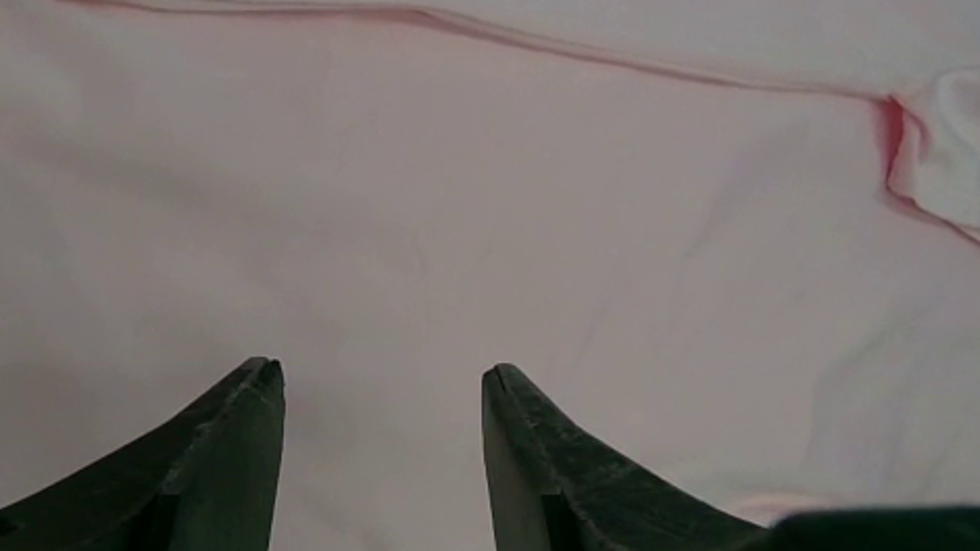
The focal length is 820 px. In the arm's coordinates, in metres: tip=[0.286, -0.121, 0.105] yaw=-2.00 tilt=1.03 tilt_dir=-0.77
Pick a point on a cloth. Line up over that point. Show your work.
Cloth: at (634, 90)
Where the gripper would land: (234, 362)
Gap right in the picture ≈ 0.151 m
Gap up in the picture ≈ 0.099 m
Picture right, in the arm's axes = (cos(yaw), sin(yaw)) = (cos(-2.00), sin(-2.00)) = (-0.416, -0.909)
Picture up, in the arm's axes = (-sin(yaw), cos(yaw)) = (0.909, -0.416)
Move = gap right * picture right + gap up * picture up = 0.151 * (-0.416, -0.909) + 0.099 * (0.909, -0.416) = (0.027, -0.178) m
Target = tip + move = (0.286, -0.121) + (0.027, -0.178) = (0.313, -0.299) m
Length of the move = sqrt(0.027^2 + (-0.178)^2) = 0.180 m
Lined up to begin with (within 0.02 m)? 0.180 >= 0.02, so no
